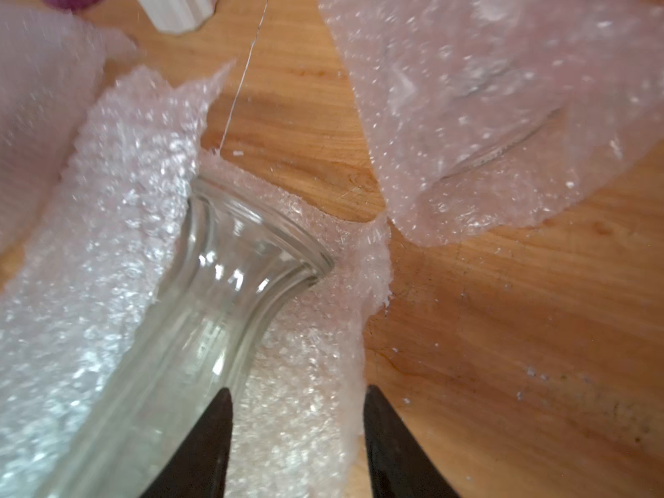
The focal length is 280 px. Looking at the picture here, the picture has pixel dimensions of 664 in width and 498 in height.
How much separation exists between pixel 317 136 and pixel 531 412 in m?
0.221

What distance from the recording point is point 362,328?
189 millimetres

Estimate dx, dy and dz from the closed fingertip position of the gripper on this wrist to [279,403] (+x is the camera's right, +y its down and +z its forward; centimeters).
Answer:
(-2.4, 4.4, 8.3)

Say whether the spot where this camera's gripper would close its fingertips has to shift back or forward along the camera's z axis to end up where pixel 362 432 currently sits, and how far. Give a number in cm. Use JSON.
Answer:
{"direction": "forward", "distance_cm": 7.9}

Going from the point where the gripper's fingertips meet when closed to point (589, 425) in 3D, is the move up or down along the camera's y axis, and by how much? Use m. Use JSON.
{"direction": "down", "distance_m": 0.039}

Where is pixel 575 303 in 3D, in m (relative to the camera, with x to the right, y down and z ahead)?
(0.143, 0.030, 0.184)

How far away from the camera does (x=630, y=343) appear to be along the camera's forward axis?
0.581 feet

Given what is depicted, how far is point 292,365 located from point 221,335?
5.5 cm

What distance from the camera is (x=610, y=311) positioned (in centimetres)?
18.2

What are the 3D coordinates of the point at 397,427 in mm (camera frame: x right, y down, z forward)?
(17, 44, 78)

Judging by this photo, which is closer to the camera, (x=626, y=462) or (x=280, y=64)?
(x=626, y=462)

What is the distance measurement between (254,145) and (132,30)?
0.235 metres

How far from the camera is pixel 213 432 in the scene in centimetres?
7.1

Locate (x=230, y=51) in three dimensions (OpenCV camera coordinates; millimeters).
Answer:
(-104, -187, 269)

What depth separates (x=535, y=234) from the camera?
0.644ft

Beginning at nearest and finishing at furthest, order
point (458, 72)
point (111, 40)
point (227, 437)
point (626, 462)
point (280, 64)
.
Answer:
1. point (227, 437)
2. point (458, 72)
3. point (626, 462)
4. point (280, 64)
5. point (111, 40)

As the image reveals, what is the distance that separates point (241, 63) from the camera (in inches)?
10.33

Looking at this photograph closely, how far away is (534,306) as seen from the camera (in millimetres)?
186

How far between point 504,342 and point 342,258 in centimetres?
10.8

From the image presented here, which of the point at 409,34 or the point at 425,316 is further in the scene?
the point at 425,316

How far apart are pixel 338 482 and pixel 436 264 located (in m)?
0.139

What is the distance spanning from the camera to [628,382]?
0.565ft

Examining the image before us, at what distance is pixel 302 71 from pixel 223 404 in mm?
260

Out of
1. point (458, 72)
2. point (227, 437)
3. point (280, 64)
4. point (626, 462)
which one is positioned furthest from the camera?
point (280, 64)

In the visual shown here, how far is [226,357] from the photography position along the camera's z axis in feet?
0.620

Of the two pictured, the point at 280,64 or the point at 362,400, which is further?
the point at 280,64

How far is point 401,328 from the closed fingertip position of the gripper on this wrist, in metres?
0.108
